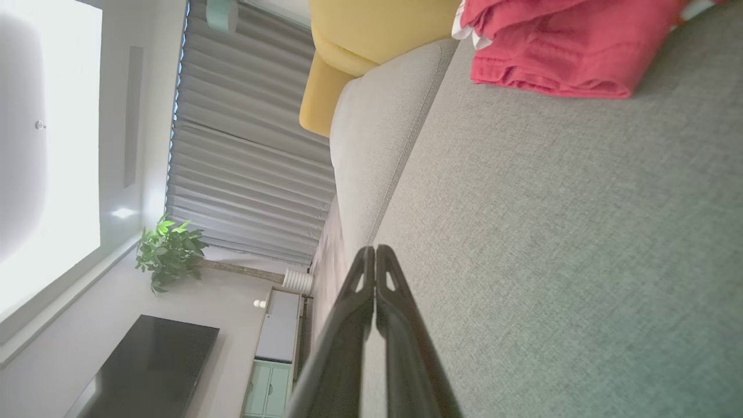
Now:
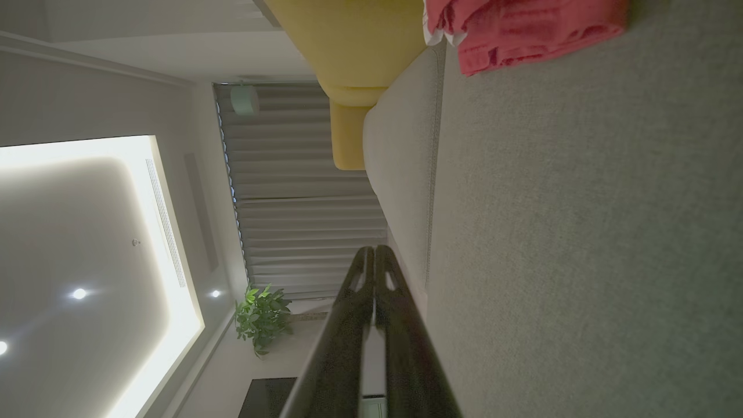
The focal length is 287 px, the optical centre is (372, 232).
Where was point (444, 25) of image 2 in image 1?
[477, 25]
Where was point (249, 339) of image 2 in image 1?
[149, 272]
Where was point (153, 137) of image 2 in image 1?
[100, 11]
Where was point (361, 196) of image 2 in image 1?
[315, 162]
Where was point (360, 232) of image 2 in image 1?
[303, 198]
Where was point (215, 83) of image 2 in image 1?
out of view
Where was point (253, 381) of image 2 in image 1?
[141, 316]
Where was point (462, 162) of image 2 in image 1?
[439, 162]
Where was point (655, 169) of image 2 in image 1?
[611, 220]
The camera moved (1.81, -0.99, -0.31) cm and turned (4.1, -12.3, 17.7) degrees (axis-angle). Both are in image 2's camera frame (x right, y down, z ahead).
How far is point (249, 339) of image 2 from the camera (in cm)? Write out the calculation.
Match in image 1: (149, 272)
Lens distortion: small
Corrected for the turn = (149, 272) rotated by (-4.1, 12.3, -17.7) degrees = (253, 337)
Disparity in x = 253 - 249 = 4 px, too small to triangulate
Depth ≈ 349.7 cm
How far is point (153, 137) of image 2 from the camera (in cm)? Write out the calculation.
Match in image 1: (100, 11)
Lens distortion: too large to triangulate
Depth ≈ 247.8 cm
